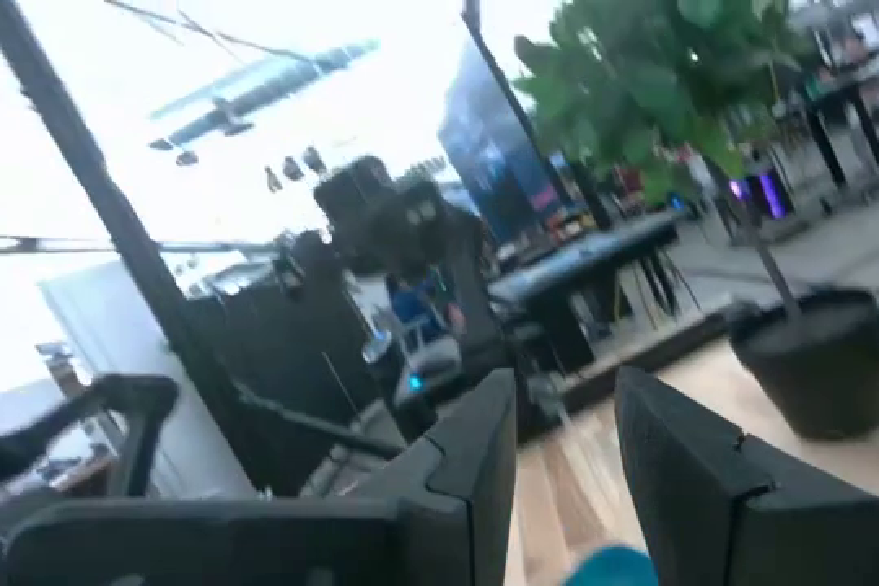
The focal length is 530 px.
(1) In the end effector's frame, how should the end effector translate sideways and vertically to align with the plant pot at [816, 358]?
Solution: 22.1 cm to the right, 13.3 cm down
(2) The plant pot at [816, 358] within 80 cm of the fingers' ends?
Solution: yep
